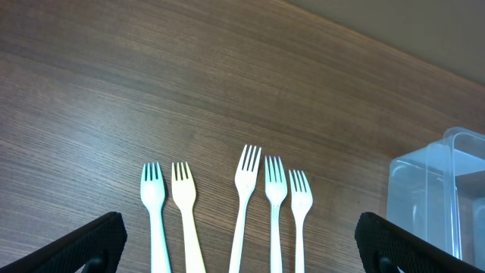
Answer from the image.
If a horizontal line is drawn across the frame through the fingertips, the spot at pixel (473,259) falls below it.
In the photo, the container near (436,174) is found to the right of the gripper.
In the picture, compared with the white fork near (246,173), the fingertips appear lower.
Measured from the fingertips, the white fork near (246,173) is 8 inches away.
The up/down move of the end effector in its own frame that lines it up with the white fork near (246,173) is 4 inches down.
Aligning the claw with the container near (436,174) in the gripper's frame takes 9 inches right and 3 inches down.
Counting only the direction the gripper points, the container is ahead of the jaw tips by 6 inches.
